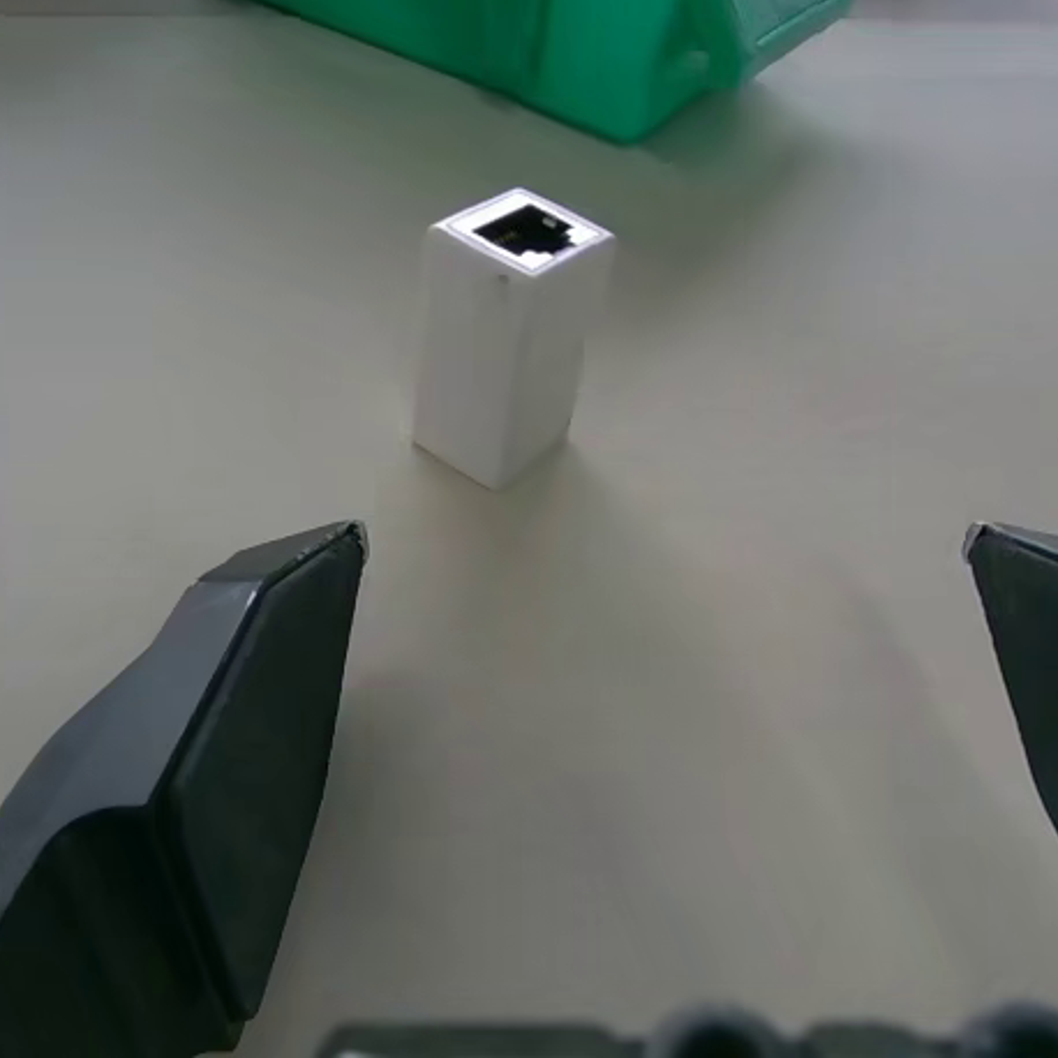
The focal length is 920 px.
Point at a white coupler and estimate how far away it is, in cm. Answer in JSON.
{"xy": [509, 333], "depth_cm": 11.5}
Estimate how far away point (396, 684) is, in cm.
10.4
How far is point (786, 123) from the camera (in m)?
0.267
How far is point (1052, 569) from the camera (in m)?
0.089
